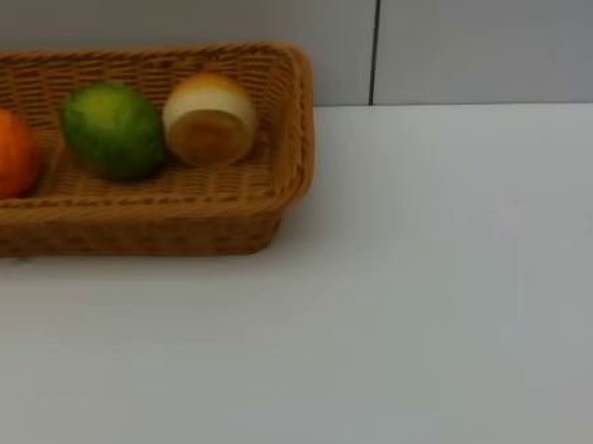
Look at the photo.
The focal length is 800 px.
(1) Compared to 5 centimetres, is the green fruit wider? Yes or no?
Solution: Yes
